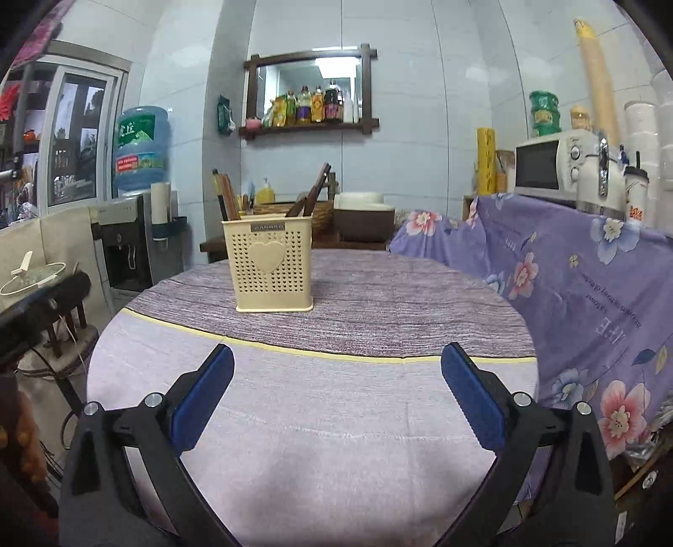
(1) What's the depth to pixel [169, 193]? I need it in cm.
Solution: 85.1cm
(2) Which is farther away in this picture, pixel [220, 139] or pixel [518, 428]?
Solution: pixel [220, 139]
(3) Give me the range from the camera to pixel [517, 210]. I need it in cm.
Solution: 76.9cm
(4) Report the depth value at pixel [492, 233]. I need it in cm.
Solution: 96.2cm
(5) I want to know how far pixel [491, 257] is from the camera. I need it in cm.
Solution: 93.5cm
